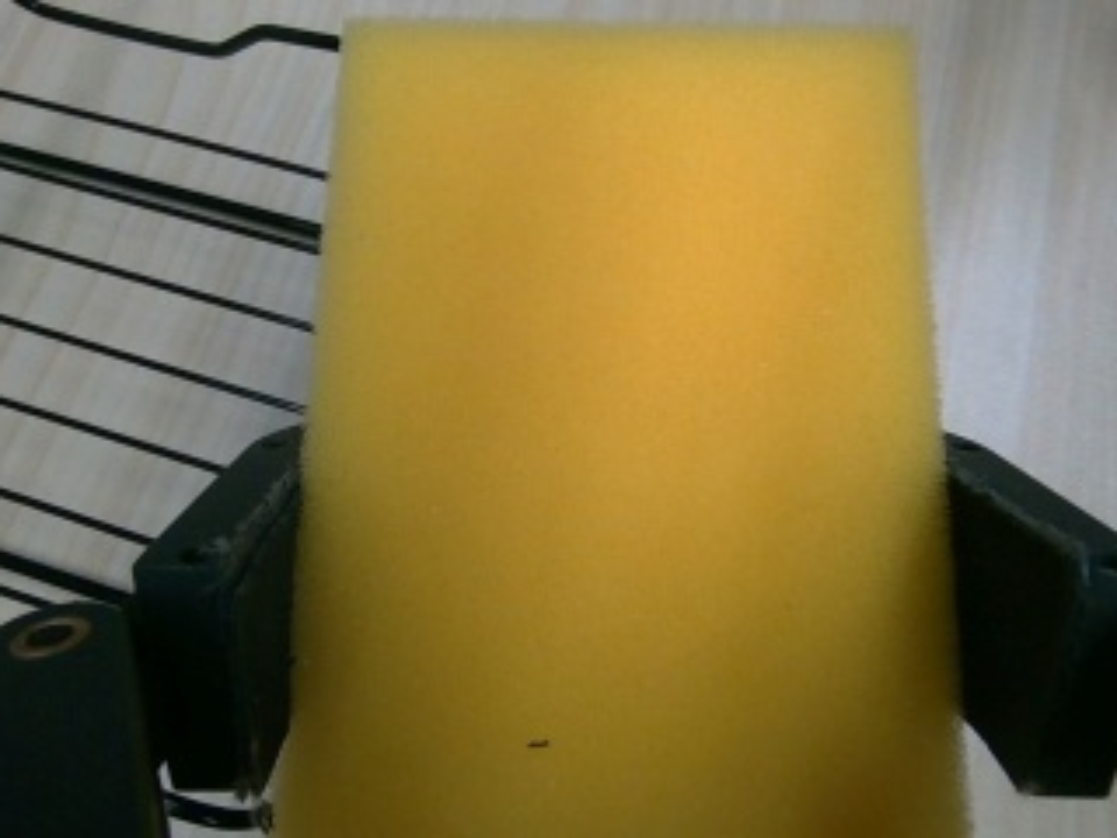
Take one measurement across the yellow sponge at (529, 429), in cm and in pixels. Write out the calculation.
Physical size ~ 6.8 cm
Endpoints: (308, 429), (937, 429)
Apparent size = 937 - 308 = 629 px
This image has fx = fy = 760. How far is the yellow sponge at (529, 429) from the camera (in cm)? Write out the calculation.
Depth = focal length * physical size / apparent size = 760 * 6.8 / 629 = 8.2 cm
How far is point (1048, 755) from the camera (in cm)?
7.0
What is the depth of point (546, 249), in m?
0.081
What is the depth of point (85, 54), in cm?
22.3
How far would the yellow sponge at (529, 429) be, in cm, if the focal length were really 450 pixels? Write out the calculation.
Depth = focal length * physical size / apparent size = 450 * 6.8 / 629 = 4.9 cm
